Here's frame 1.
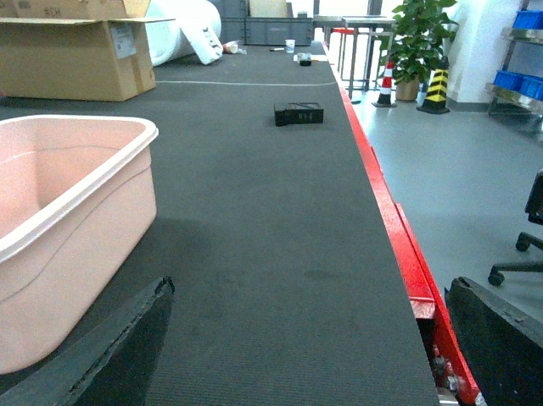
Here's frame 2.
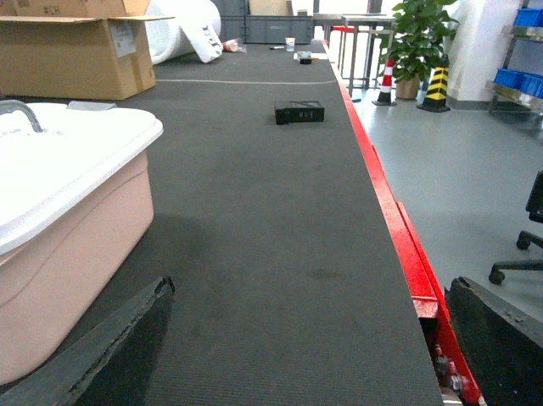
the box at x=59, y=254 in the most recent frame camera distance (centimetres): 29.7
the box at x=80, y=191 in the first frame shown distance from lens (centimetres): 29.5
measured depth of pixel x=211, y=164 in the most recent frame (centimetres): 70.5
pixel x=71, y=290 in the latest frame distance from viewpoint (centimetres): 32.0
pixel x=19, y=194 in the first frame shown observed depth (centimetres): 48.8
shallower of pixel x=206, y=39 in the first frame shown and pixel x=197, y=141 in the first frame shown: pixel x=197, y=141 in the first frame shown
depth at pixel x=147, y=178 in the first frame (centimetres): 45.2
